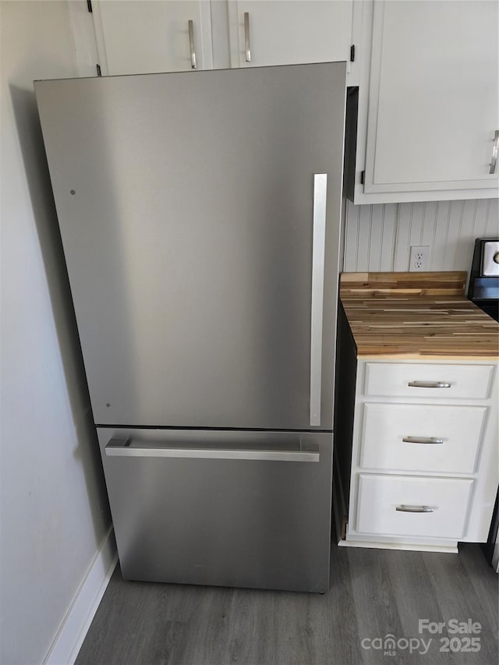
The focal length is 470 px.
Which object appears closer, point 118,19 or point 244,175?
point 244,175

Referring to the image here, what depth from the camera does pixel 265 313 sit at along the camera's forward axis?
1326 mm

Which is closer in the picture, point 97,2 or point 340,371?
point 97,2

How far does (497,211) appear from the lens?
6.30 feet

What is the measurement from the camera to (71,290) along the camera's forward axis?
140 cm

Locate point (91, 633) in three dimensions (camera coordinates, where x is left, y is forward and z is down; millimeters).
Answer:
(538, 1589, 1025)

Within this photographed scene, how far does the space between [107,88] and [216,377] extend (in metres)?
0.83

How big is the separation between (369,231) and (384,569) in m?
1.35

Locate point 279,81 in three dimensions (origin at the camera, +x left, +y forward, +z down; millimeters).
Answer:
(-73, 1138, -612)

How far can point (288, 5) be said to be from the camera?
4.76 ft

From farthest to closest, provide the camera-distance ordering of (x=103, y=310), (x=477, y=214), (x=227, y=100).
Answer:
1. (x=477, y=214)
2. (x=103, y=310)
3. (x=227, y=100)

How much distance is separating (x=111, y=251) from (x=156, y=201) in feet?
0.63

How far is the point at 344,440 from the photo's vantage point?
1.92 meters

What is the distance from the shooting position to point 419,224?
6.45 ft

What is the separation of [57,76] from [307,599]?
193 cm

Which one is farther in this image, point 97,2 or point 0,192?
point 97,2

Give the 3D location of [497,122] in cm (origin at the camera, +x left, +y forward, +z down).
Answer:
(-83, 156, -70)

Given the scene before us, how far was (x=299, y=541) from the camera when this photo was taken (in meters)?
1.59

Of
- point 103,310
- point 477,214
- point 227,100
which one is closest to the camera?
point 227,100

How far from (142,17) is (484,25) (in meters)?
1.08

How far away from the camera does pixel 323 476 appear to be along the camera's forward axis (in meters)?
1.50

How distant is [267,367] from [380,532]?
0.88 metres

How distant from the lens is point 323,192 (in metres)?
1.20
